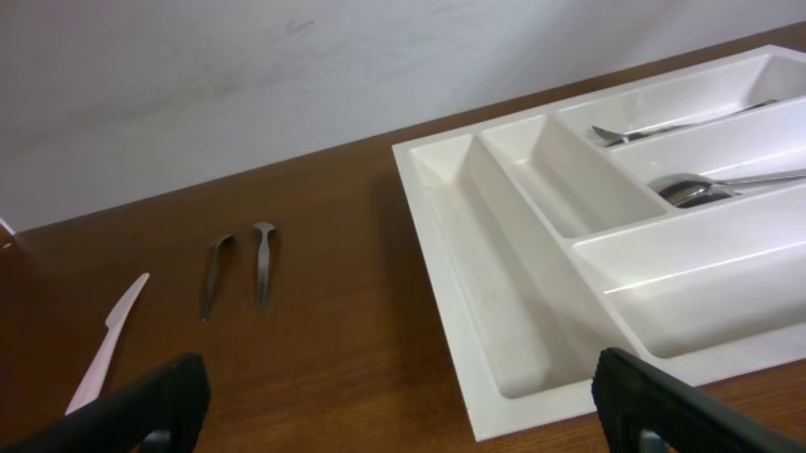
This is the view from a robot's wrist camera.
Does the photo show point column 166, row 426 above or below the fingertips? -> below
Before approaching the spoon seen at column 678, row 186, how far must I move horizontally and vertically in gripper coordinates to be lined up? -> 239 mm right / 51 mm down
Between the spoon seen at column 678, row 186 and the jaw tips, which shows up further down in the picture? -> the jaw tips
